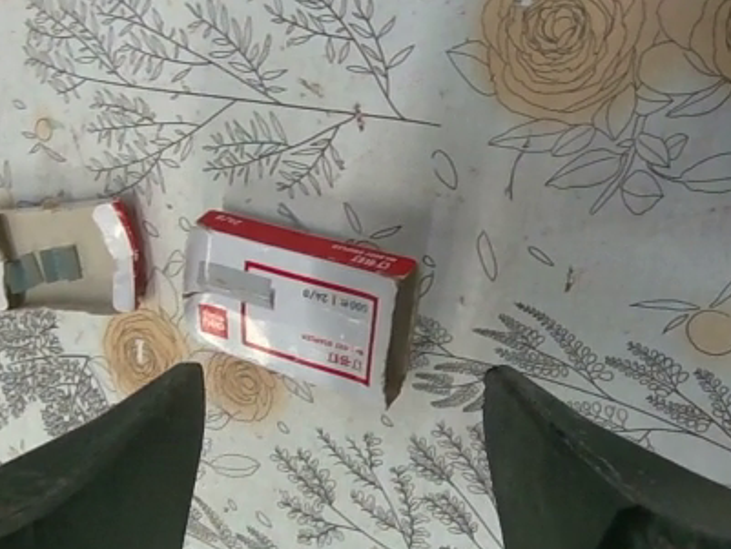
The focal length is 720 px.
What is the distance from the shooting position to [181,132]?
222mm

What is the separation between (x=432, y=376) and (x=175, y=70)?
12.0 centimetres

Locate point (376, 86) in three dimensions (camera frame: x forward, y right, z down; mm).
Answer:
(189, 3, -49)

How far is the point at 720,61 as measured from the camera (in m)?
0.153

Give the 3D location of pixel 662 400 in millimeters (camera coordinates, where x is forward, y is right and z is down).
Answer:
(172, 71, 30)

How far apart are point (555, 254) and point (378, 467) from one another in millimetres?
84

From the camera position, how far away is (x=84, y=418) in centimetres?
27.0

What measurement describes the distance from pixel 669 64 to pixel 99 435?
0.137m

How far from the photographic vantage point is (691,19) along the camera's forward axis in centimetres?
15.4

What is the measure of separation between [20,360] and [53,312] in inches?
1.26

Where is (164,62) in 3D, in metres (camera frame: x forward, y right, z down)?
(0.219, -0.062, -0.065)

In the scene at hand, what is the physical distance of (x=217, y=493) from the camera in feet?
0.807

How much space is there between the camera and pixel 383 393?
0.192 metres

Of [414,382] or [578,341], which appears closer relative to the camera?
[578,341]

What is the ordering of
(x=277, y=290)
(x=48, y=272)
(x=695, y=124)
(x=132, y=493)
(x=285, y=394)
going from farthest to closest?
(x=48, y=272) → (x=285, y=394) → (x=277, y=290) → (x=695, y=124) → (x=132, y=493)

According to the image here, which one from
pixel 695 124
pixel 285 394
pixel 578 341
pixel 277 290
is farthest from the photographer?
pixel 285 394

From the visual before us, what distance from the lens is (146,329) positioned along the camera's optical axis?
9.67 inches

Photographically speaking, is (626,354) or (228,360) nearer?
(626,354)

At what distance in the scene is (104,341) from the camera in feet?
0.842

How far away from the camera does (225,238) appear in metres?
0.203

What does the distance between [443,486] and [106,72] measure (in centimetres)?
16.7

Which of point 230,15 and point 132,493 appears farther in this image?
point 230,15

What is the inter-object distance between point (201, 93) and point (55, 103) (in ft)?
0.211
